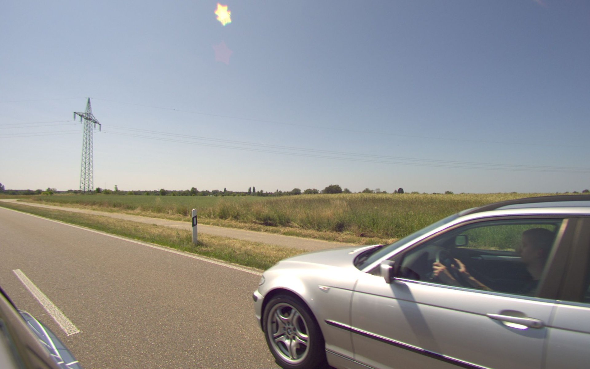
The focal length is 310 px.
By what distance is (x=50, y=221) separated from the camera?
15704 mm

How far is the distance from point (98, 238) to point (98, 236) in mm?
580

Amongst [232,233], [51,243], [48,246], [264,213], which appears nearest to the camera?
[48,246]

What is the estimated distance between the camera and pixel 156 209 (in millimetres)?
23924

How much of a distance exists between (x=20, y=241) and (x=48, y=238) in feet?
2.50

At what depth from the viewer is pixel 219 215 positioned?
18.6 metres

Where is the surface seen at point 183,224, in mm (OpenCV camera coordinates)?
(-6173, 2268, 17725)

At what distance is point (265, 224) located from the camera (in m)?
15.3

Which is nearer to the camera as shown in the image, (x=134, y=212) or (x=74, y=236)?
(x=74, y=236)

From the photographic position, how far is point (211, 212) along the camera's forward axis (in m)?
19.2

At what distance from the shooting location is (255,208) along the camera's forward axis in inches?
735

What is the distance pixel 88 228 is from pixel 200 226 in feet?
16.6

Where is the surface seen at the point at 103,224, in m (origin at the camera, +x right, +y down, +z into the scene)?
(-8.35, 1.76, 13.69)

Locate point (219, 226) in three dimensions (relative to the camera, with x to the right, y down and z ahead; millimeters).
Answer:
(-3667, 2156, 15959)

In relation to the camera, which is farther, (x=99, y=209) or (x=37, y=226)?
(x=99, y=209)

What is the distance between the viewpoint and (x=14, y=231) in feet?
39.5

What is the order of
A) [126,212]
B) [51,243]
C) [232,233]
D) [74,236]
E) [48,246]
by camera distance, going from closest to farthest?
[48,246] → [51,243] → [74,236] → [232,233] → [126,212]

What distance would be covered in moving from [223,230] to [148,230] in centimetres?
350

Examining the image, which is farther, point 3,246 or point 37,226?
point 37,226

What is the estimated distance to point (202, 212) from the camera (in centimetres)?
2042

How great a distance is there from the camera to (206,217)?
1939 centimetres

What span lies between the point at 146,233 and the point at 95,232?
2.21m

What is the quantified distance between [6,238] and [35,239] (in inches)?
54.0
